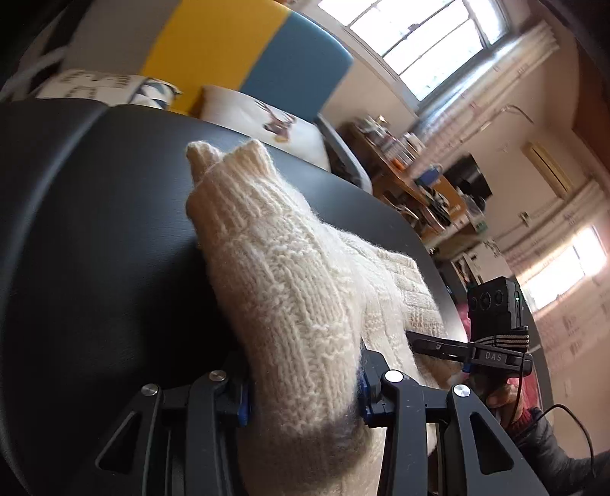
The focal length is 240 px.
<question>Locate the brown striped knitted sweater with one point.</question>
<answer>brown striped knitted sweater not visible</answer>
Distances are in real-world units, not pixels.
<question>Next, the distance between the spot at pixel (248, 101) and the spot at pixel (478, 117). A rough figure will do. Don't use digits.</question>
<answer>one hundred sixty-two centimetres</answer>
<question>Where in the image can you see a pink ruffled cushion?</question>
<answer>pink ruffled cushion not visible</answer>
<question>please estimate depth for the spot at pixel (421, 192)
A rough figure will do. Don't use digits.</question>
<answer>one hundred thirty-seven centimetres</answer>
